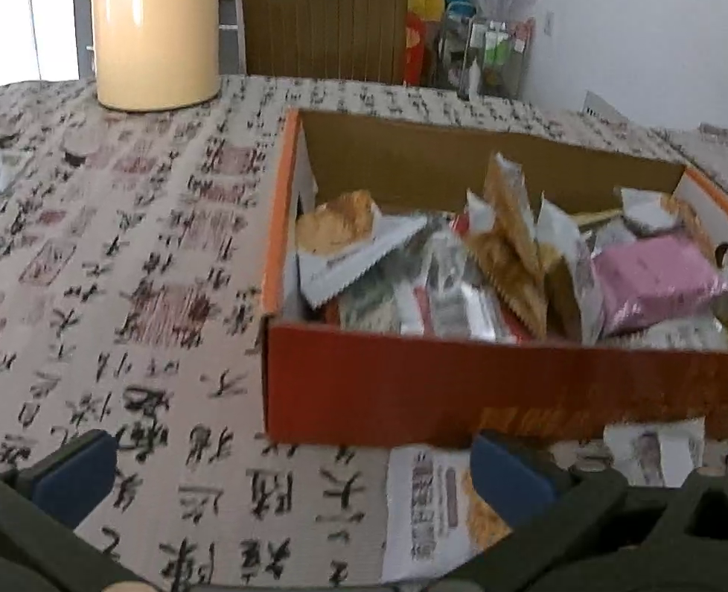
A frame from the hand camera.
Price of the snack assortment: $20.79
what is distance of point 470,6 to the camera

2.275 metres

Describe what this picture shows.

A gripper with two dark blue fingertips is over a table covered in a cloth printed with Chinese characters, facing an open orange-red box full of wrapped snacks, with more packets lying in front of it.

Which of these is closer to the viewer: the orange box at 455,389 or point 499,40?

the orange box at 455,389

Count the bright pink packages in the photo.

There is one bright pink package.

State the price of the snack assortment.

The snack assortment costs $20.79.

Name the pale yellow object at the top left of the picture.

A smooth cylindrical container

